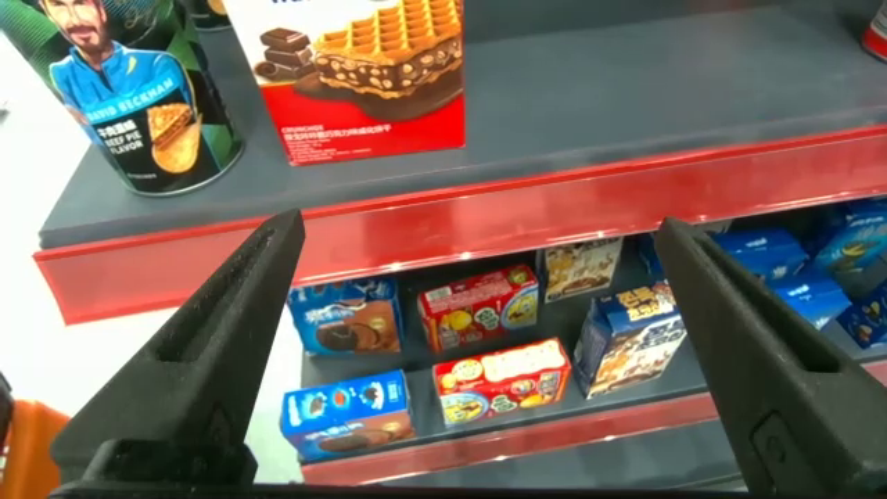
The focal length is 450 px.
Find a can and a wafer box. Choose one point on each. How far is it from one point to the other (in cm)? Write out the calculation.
Can: pixel (112, 50), depth ~ 18.1 cm
Wafer box: pixel (355, 60), depth ~ 19.9 cm
Offset in the image plane ~ 9.5 cm
Depth offset = 19.9 - 18.1 = 1.8 cm
Total distance = sqrt(offset in the image plane**2 + depth offset**2) = sqrt(9.5**2 + 1.8**2) = 9.7 cm
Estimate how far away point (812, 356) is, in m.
0.081
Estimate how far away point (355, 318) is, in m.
0.574
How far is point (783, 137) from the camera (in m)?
0.246
